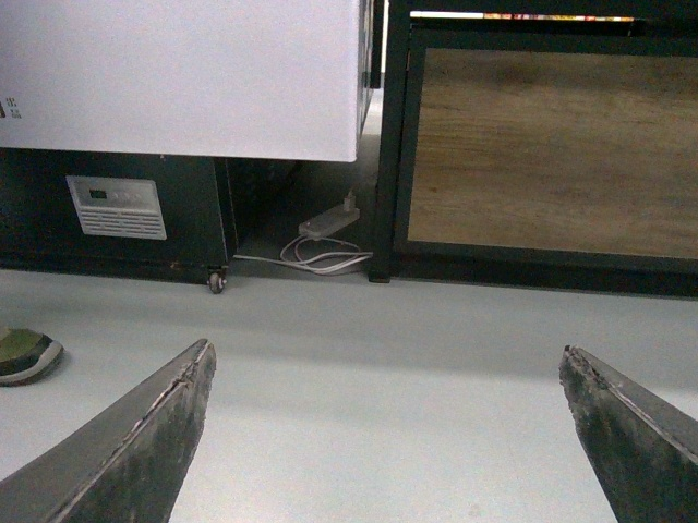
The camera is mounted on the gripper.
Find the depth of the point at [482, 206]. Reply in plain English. Roughly 94.7 cm from the viewpoint.
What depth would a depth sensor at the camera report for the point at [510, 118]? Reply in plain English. About 85.2 cm.
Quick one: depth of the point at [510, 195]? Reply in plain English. I'd say 93.0 cm.
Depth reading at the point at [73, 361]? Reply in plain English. I'd say 84.1 cm.
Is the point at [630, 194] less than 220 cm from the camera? Yes.
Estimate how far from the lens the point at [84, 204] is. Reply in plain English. The point at [84, 204] sits about 95.4 cm away.
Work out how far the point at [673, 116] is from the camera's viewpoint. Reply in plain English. About 82.0 cm.
